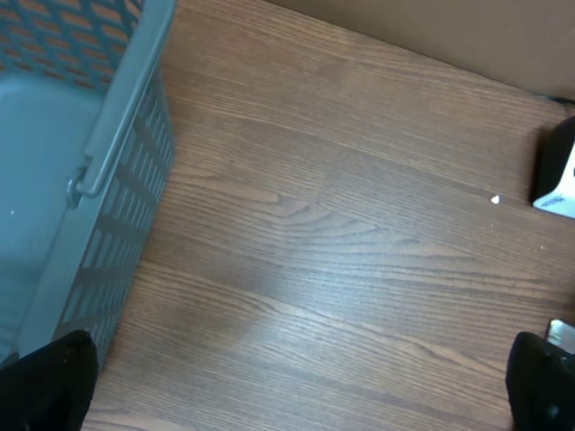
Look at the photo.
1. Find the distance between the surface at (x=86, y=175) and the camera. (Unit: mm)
Approximately 197 millimeters.
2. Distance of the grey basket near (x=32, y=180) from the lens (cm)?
Approximately 46.2 centimeters.
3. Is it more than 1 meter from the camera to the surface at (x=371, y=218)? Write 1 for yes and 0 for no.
0
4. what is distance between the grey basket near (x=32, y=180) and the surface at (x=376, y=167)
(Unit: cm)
Approximately 42.1 centimeters.
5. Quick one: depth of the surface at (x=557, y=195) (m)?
Approximately 0.471 meters.
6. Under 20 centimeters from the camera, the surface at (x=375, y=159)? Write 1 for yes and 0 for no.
0
